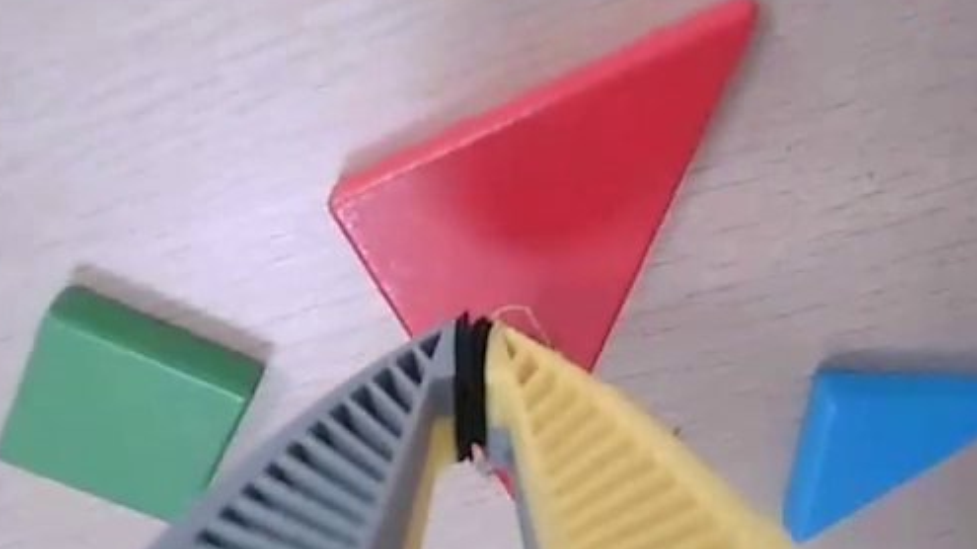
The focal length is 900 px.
the red triangle near (541,178) camera depth: 5.3 in.
breadth of the green square near (123,393): 1.4 in.
range to the small blue triangle near (885,421): 6.0 in.
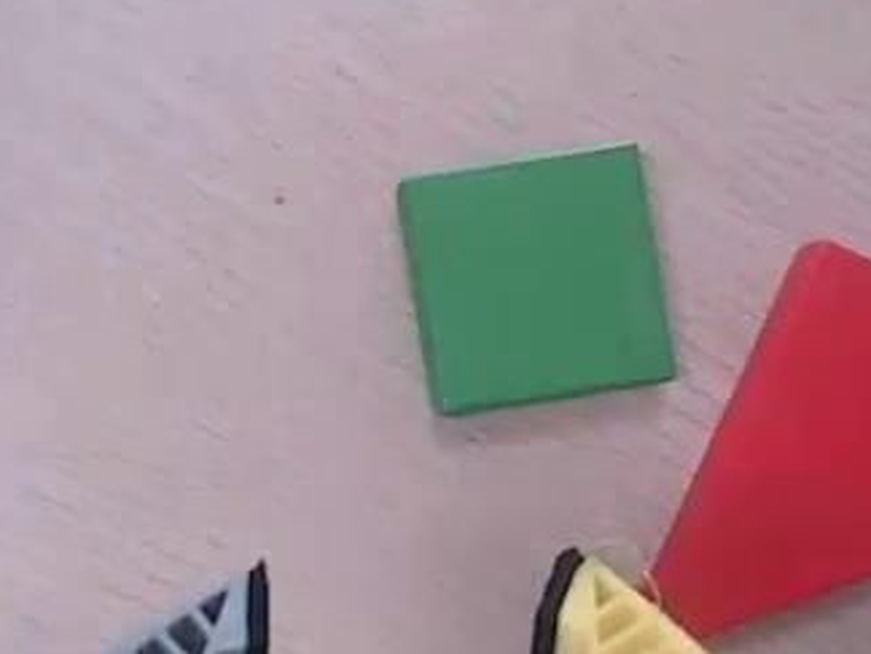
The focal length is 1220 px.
the thin green square near (538,281) camera depth: 7.1 in.
breadth of the thin green square near (538,281): 1.5 in.
